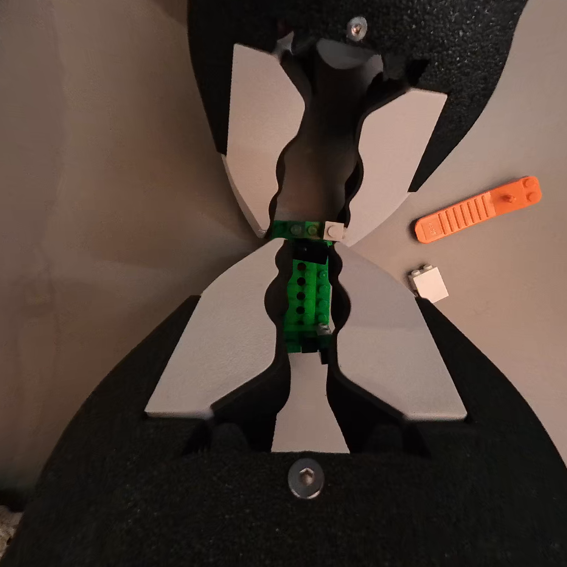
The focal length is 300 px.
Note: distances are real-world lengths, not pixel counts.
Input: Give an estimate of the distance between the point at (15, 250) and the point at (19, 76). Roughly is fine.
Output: 9 centimeters.
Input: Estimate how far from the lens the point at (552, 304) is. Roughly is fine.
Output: 18 centimeters.
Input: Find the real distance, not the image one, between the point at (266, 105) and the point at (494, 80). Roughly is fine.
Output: 8 centimeters.
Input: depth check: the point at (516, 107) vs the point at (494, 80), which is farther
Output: The point at (516, 107).
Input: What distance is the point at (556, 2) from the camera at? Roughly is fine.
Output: 15 centimeters.
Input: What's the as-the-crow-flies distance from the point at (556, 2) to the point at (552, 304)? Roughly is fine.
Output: 17 centimeters.
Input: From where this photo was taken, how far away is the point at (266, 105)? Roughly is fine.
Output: 11 centimeters.
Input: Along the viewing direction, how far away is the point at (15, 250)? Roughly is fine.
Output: 18 centimeters.
